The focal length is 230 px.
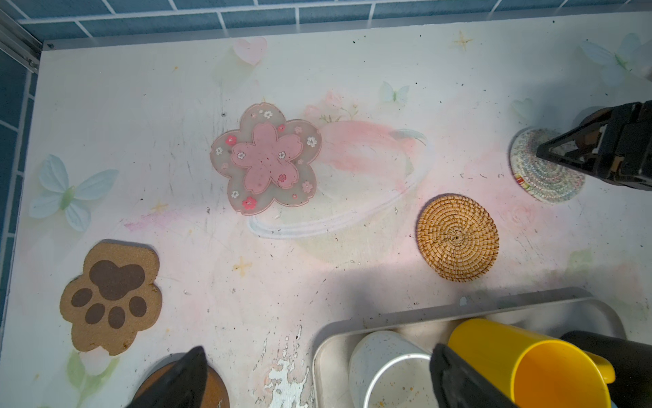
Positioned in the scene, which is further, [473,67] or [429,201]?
[473,67]

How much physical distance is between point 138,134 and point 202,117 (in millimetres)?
90

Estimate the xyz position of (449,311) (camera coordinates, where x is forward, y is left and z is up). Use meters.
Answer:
(0.288, -0.165, -0.113)

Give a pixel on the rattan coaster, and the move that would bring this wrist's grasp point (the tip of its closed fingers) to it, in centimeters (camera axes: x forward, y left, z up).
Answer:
(457, 237), offset (20.8, -18.4, 2.4)

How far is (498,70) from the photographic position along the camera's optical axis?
0.356 metres

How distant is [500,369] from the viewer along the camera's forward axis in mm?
194

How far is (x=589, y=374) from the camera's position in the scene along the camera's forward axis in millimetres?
188

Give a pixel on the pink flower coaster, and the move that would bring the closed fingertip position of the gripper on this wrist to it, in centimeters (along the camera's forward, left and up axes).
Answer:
[266, 159], offset (22.3, 7.5, 12.4)

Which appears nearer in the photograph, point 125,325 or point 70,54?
point 125,325

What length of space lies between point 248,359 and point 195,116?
0.315 meters

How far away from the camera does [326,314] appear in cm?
28.4

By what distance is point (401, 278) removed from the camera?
0.294 meters

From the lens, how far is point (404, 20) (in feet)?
1.239

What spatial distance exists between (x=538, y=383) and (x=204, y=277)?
37.7 centimetres

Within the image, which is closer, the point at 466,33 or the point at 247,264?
the point at 247,264

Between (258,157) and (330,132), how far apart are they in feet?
0.349

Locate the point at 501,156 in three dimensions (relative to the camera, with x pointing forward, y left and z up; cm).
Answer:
(32.8, -26.2, 8.0)

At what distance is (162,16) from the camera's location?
1.166 ft

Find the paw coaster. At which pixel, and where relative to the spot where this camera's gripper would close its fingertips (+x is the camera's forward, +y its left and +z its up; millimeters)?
[111,296], offset (184, 255, -42)

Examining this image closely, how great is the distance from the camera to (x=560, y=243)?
0.308 m
